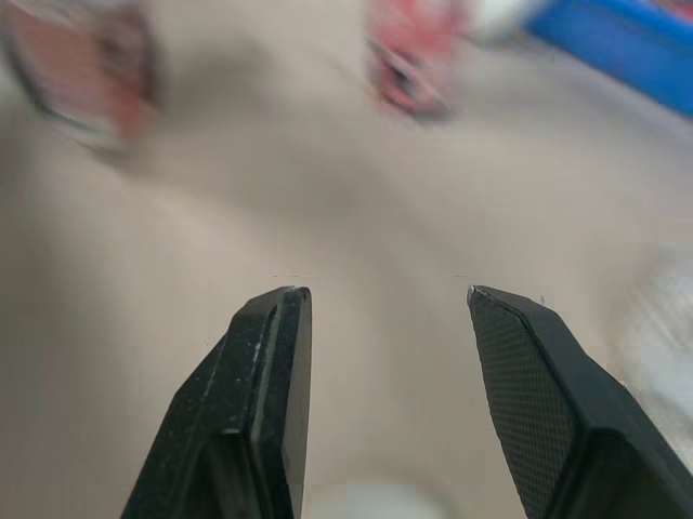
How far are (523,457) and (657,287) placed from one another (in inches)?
8.12

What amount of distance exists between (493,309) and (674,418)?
15.8 centimetres

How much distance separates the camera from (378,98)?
1.111ft

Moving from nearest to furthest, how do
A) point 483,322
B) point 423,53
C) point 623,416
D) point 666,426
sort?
point 623,416 < point 483,322 < point 666,426 < point 423,53

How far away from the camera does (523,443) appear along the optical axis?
0.073 metres

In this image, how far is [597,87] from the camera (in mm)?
372

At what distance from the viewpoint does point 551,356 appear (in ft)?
0.218

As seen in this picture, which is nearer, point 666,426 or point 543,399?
point 543,399

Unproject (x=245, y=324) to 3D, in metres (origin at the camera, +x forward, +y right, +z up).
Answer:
(0.073, -0.017, -0.011)

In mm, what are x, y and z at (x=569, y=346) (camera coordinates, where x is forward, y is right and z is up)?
(69, 36, -14)

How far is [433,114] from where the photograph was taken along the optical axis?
327mm

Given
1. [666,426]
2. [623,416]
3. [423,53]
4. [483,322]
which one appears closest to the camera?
[623,416]

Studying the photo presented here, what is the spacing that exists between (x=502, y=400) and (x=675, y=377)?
0.168m

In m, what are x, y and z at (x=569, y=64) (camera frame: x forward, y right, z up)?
(0.394, 0.207, 0.183)

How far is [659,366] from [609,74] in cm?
29.8

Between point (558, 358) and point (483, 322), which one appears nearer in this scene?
point (558, 358)

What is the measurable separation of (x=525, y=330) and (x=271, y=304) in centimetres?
4.5

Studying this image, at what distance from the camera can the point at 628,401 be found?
6.1 centimetres

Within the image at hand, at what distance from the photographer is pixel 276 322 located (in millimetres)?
74

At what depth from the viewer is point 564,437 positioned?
0.199 ft

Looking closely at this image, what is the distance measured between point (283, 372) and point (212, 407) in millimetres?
11

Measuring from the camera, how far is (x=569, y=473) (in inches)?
2.37
